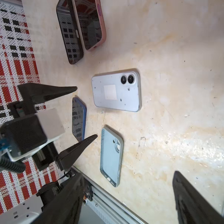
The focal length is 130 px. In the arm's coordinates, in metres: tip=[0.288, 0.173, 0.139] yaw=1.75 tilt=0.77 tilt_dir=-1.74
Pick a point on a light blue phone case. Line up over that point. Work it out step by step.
Light blue phone case: pixel (112, 155)
Going straight down, the gripper lands at: (184, 129)
Gap right in the image ≈ -0.172 m
Gap up in the image ≈ -0.112 m
Image right, in the arm's axes = (cos(yaw), sin(yaw)) = (cos(1.75), sin(1.75)) = (-0.178, 0.984)
Image up, in the arm's axes = (-sin(yaw), cos(yaw)) = (-0.984, -0.178)
Move = gap right × image right + gap up × image up = -0.172 × (-0.178, 0.984) + (-0.112) × (-0.984, -0.178) = (0.141, -0.149) m
New position = tip + move = (0.288, 0.173) + (0.141, -0.149) = (0.429, 0.024) m
Distance to move = √(0.141² + (-0.149)²) = 0.205 m
Lined up already (within 0.02 m)? 0.205 ≥ 0.02, so no
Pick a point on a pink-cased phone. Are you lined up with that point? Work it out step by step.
Pink-cased phone: pixel (93, 25)
Going straight down, the gripper lands at: (184, 129)
Gap right in the image ≈ -0.191 m
Gap up in the image ≈ 0.172 m
Image right, in the arm's axes = (cos(yaw), sin(yaw)) = (cos(1.75), sin(1.75)) = (-0.178, 0.984)
Image up, in the arm's axes = (-sin(yaw), cos(yaw)) = (-0.984, -0.178)
Move = gap right × image right + gap up × image up = -0.191 × (-0.178, 0.984) + 0.172 × (-0.984, -0.178) = (-0.135, -0.219) m
New position = tip + move = (0.288, 0.173) + (-0.135, -0.219) = (0.153, -0.046) m
Distance to move = √((-0.135)² + (-0.219)²) = 0.257 m
Lined up (within 0.02 m)? 0.257 ≥ 0.02, so no
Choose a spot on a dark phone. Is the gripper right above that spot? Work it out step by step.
Dark phone: pixel (69, 32)
Going straight down, the gripper lands at: (184, 129)
Gap right in the image ≈ -0.303 m
Gap up in the image ≈ 0.182 m
Image right, in the arm's axes = (cos(yaw), sin(yaw)) = (cos(1.75), sin(1.75)) = (-0.178, 0.984)
Image up, in the arm's axes = (-sin(yaw), cos(yaw)) = (-0.984, -0.178)
Move = gap right × image right + gap up × image up = -0.303 × (-0.178, 0.984) + 0.182 × (-0.984, -0.178) = (-0.125, -0.331) m
New position = tip + move = (0.288, 0.173) + (-0.125, -0.331) = (0.163, -0.158) m
Distance to move = √((-0.125)² + (-0.331)²) = 0.354 m
Lined up (within 0.02 m)? 0.354 ≥ 0.02, so no
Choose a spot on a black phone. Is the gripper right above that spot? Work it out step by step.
Black phone: pixel (79, 118)
Going straight down, the gripper lands at: (184, 129)
Gap right in the image ≈ -0.315 m
Gap up in the image ≈ -0.044 m, after correcting for the viewing angle (in raw pixels, the point is above the landing spot)
Image right, in the arm's axes = (cos(yaw), sin(yaw)) = (cos(1.75), sin(1.75)) = (-0.178, 0.984)
Image up, in the arm's axes = (-sin(yaw), cos(yaw)) = (-0.984, -0.178)
Move = gap right × image right + gap up × image up = -0.315 × (-0.178, 0.984) + (-0.044) × (-0.984, -0.178) = (0.099, -0.302) m
New position = tip + move = (0.288, 0.173) + (0.099, -0.302) = (0.387, -0.129) m
Distance to move = √(0.099² + (-0.302)²) = 0.318 m
Lined up (within 0.02 m)? 0.318 ≥ 0.02, so no
